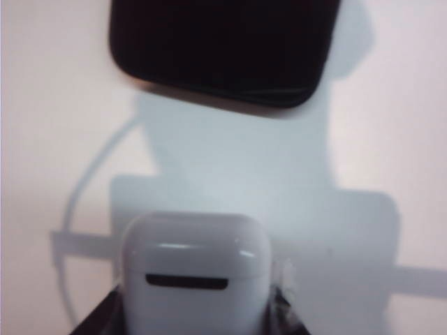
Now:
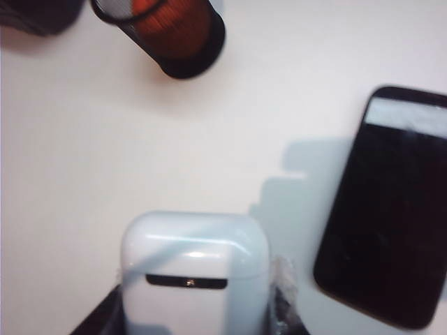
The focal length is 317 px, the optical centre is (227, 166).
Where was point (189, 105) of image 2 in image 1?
out of view
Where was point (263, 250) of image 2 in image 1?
moved
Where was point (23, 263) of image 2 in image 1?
out of view
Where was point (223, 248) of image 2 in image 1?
moved
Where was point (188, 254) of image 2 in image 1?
moved
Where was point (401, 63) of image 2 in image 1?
out of view
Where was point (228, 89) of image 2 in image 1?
out of view
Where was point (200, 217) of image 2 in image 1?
moved
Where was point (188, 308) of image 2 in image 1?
moved
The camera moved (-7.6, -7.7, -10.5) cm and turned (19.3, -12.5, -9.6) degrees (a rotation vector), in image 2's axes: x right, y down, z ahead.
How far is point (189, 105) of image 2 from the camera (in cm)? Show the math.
Same point in image 1: out of view, so can't triangulate
Depth by eye ≈ 33.1 cm
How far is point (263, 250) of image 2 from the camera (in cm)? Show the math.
Same point in image 1: it moved, so can't triangulate
Depth by eye ≈ 9.2 cm
